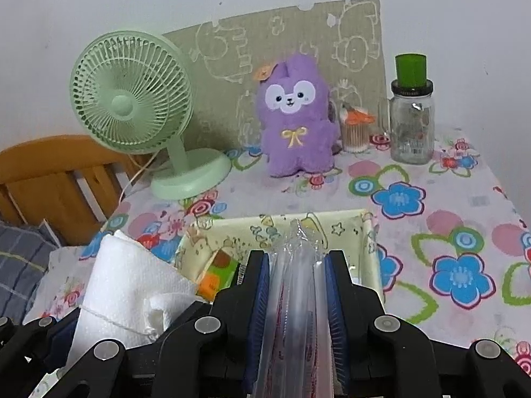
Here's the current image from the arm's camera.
If this photo were flipped left to right, would the green fan appear to the left or right of the purple plush?
Answer:
right
If this photo were flipped left to right, would the green fan appear to the right or left of the purple plush?
Answer:
right
